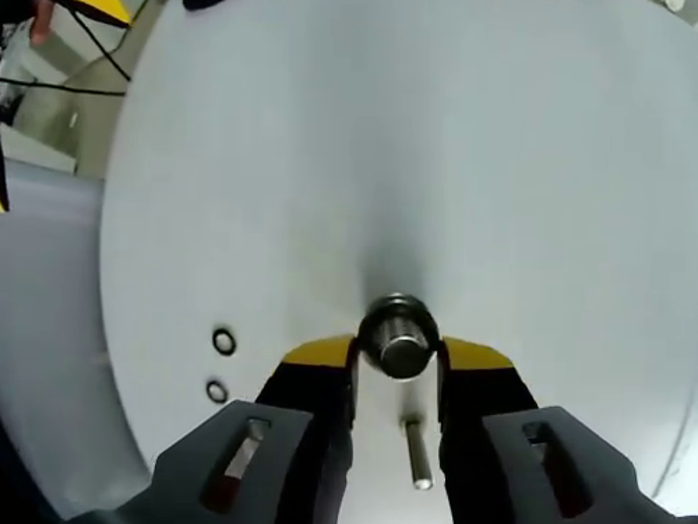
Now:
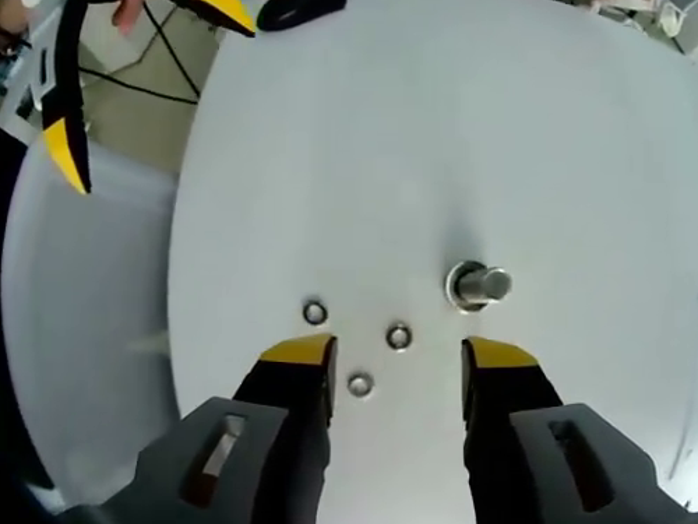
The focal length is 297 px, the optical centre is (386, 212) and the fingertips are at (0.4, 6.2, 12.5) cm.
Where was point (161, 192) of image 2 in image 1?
[88, 203]
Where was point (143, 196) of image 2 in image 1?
[71, 209]
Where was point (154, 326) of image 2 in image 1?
[99, 344]
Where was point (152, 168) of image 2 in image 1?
[79, 178]
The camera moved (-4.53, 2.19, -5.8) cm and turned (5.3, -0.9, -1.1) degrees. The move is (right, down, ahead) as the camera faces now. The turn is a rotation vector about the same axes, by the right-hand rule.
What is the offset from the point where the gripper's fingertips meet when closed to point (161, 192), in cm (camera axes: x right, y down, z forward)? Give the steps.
Same point in image 1: (88, 203)
Lens distortion: too large to triangulate
Estimated depth ≈ 22.8 cm
Right of the camera ≈ -22.0 cm
Down from the camera ≈ -2.0 cm
Offset = (right, down, depth) − fingertips = (-22.0, -2.0, 22.8) − (0.4, 6.2, 12.5) = (-22.4, -8.2, 10.3) cm
Between the fingers? no
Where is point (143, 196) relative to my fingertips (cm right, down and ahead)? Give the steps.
Same point in image 1: (71, 209)
Lens distortion: too large to triangulate
Estimated depth ≈ 21.2 cm
Right of the camera ≈ -23.2 cm
Down from the camera ≈ -1.5 cm
Offset = (right, down, depth) − fingertips = (-23.2, -1.5, 21.2) − (0.4, 6.2, 12.5) = (-23.6, -7.7, 8.7) cm
Between the fingers? no
